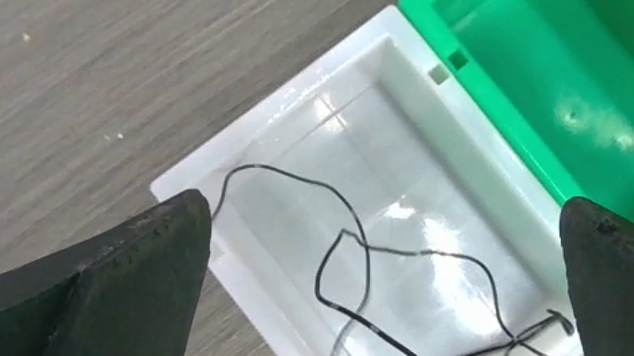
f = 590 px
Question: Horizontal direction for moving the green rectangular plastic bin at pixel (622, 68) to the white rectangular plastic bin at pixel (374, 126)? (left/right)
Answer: left

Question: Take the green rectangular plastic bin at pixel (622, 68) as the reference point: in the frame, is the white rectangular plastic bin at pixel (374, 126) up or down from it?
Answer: down

